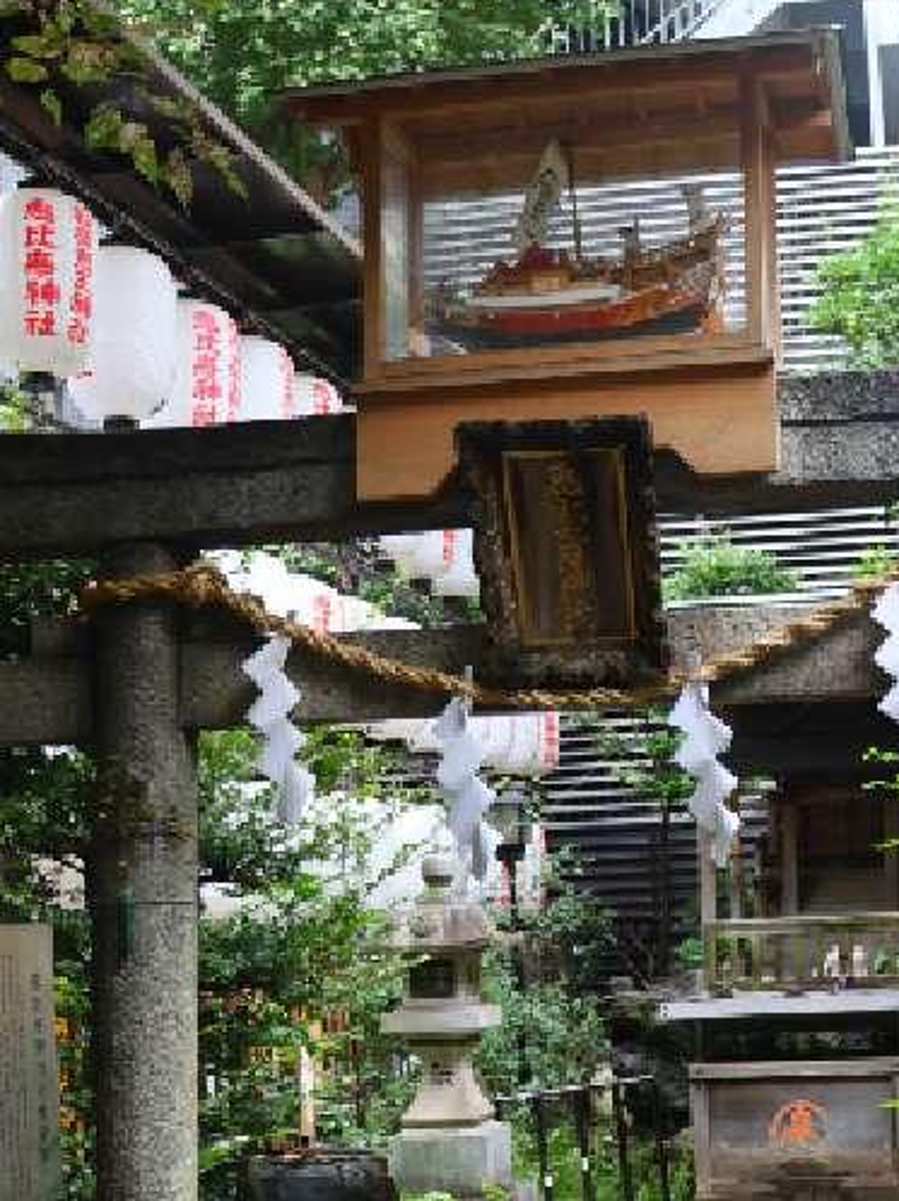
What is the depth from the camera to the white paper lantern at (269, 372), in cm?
864.1
